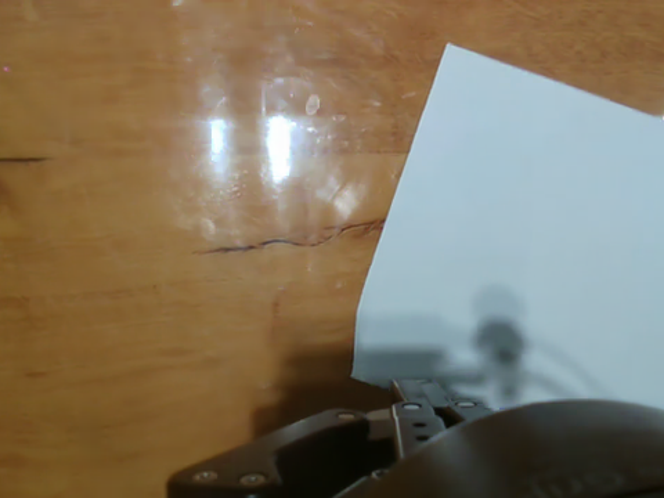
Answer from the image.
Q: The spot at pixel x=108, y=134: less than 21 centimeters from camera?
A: No
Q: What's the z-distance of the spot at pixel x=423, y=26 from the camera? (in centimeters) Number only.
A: 33.1
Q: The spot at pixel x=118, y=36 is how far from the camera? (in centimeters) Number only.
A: 32.4
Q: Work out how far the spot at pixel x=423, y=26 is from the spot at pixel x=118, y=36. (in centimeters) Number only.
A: 16.0
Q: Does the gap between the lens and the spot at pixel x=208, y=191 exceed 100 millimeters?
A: Yes
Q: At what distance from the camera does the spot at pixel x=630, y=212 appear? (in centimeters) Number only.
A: 33.8
